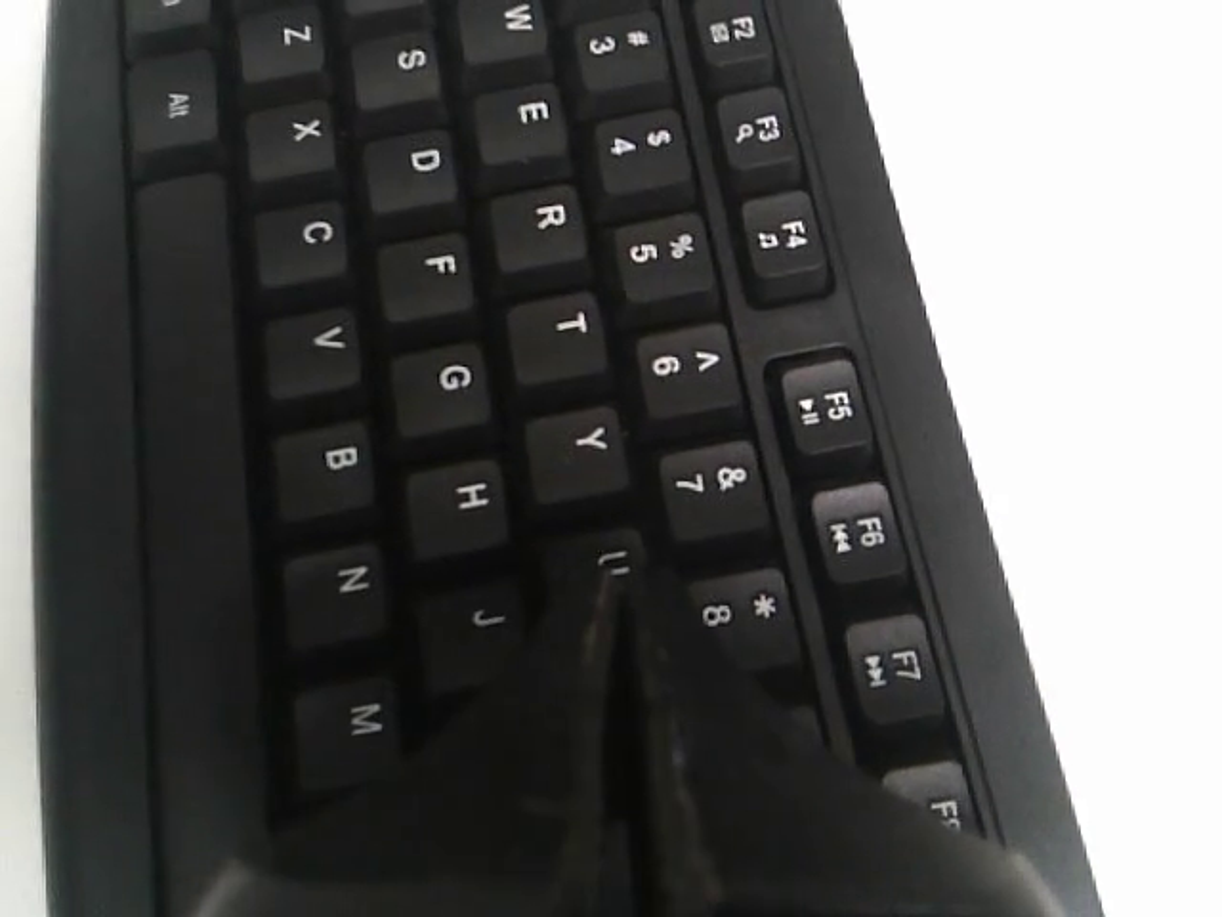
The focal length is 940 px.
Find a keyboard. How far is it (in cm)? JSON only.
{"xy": [493, 297], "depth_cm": 15.1}
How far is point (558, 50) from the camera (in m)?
0.163
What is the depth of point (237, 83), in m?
0.163
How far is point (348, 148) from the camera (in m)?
0.160
